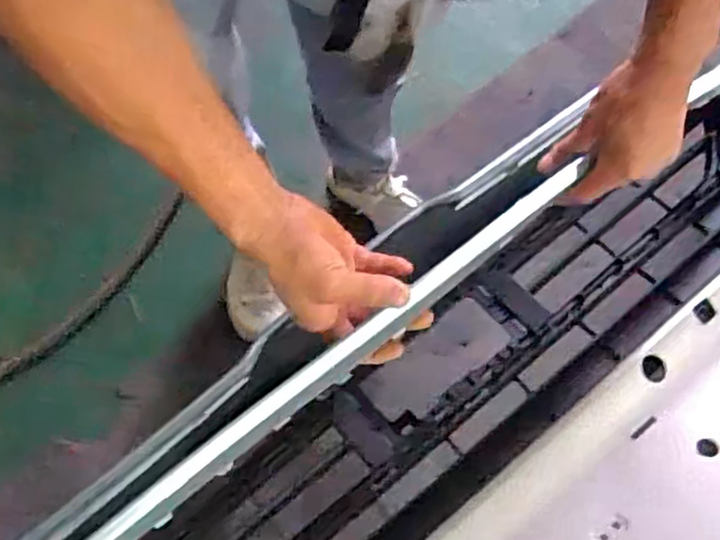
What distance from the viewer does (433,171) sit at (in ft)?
4.792

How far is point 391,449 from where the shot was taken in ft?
2.184

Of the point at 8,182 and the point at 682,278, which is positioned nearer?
the point at 682,278

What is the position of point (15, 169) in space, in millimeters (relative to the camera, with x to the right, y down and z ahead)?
(-687, -199, 1422)

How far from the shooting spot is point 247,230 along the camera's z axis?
49.4cm

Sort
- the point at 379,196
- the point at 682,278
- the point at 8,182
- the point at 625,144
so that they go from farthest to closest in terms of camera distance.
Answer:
1. the point at 8,182
2. the point at 379,196
3. the point at 682,278
4. the point at 625,144

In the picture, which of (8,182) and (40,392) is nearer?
(40,392)

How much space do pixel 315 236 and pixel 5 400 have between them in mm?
977

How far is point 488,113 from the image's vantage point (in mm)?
1447

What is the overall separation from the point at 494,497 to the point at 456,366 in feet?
2.256

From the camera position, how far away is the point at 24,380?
1.257m

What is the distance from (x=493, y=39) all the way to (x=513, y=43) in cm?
4.4

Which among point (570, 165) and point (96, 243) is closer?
point (570, 165)

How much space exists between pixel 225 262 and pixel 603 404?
2.715 feet

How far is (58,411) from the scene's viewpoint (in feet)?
4.012

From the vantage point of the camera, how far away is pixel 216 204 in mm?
476

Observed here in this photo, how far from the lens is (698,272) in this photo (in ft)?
2.302

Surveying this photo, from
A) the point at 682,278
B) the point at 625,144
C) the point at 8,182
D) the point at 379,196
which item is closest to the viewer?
the point at 625,144

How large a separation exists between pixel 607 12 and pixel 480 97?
0.318 metres

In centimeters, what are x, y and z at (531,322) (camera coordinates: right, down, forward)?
(17.4, 5.5, 70.3)

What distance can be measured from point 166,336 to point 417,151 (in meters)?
0.637

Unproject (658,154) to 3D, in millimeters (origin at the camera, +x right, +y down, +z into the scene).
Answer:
(230, -88, 540)

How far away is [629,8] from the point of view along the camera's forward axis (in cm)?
148.7
